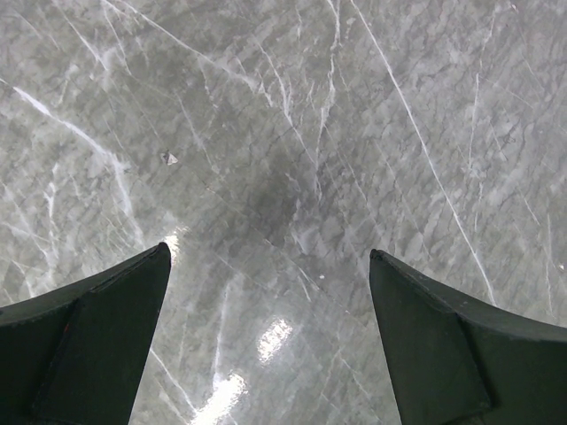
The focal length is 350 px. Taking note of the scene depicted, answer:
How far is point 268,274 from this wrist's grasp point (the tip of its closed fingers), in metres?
0.145

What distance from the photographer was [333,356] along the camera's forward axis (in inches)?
11.72

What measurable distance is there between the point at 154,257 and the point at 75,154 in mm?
188

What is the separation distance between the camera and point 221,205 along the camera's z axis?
0.286 m

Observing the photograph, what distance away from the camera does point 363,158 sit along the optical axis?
309 millimetres

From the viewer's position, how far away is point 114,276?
0.105m

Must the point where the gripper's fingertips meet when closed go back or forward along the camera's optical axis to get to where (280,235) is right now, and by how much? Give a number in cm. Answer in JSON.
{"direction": "forward", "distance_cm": 14.4}

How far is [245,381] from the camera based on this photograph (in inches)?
11.20

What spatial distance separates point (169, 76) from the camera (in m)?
0.283

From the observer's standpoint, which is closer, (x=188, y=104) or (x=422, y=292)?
(x=422, y=292)

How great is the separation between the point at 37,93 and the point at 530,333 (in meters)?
0.332

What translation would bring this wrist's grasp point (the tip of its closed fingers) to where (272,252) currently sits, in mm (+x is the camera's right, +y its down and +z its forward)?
(-2, 14, 143)

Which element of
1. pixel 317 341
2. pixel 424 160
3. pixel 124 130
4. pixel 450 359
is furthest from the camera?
pixel 424 160

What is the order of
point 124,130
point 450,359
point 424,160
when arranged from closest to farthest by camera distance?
point 450,359, point 124,130, point 424,160

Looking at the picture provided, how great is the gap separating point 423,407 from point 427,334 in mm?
21

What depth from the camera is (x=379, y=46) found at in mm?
316

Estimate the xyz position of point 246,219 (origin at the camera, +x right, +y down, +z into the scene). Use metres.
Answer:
(-0.030, 0.004, 0.289)

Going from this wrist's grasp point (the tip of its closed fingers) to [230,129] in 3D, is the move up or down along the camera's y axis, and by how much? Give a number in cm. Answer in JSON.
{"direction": "up", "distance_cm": 8.9}

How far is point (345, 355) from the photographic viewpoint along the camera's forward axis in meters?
0.300

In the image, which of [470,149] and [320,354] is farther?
[470,149]

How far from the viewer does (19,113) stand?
0.864ft

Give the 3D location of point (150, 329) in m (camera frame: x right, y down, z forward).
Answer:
(-0.048, 0.042, 0.126)

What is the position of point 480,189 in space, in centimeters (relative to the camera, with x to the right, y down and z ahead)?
(18.9, -2.4, 32.8)

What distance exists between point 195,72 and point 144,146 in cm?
7.5

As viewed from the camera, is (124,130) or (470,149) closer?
(124,130)

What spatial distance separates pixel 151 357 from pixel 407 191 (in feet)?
0.852

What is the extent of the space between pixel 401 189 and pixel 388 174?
0.019 metres
